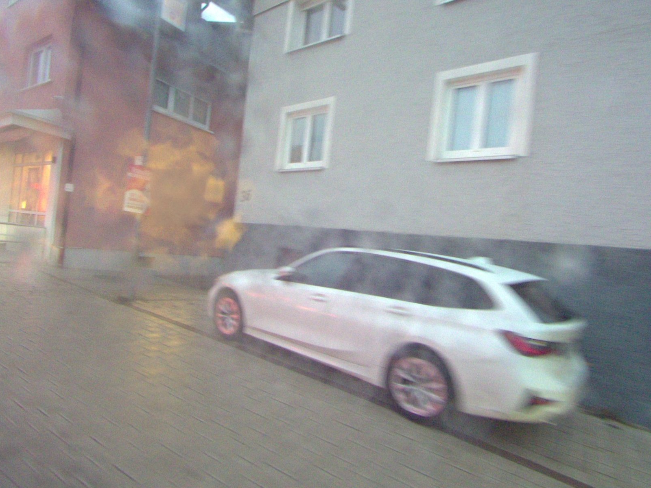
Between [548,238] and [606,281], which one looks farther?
[548,238]

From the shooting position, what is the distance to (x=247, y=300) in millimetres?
5083

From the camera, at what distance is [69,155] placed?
35.1 feet

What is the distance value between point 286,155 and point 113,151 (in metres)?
6.49

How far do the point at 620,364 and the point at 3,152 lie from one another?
15.4 m

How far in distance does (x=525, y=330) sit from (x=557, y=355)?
42 centimetres

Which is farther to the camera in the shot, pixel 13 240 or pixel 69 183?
pixel 13 240

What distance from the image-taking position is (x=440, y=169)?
5961 millimetres

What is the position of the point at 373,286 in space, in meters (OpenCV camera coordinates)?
(0.47, 0.41, 3.98)

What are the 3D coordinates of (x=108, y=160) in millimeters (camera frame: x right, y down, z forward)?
(-6265, -2326, 11594)

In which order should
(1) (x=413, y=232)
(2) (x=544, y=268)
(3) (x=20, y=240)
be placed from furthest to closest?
1. (3) (x=20, y=240)
2. (1) (x=413, y=232)
3. (2) (x=544, y=268)

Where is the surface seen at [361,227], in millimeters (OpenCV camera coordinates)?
(603, -259, 6707)

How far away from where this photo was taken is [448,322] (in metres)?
3.45

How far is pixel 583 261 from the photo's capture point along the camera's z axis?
4.65 m

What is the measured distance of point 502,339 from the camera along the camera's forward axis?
10.4 ft

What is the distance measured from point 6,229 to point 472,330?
14.1m

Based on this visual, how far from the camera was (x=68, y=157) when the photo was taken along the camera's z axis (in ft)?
35.1

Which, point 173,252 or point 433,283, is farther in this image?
point 173,252

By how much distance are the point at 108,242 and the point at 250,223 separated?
5.77m

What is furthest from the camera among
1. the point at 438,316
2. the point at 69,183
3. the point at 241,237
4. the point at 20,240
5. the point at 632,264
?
the point at 20,240

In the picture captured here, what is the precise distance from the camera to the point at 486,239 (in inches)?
212

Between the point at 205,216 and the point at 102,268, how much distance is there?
3976 mm

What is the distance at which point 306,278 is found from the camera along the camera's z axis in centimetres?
451
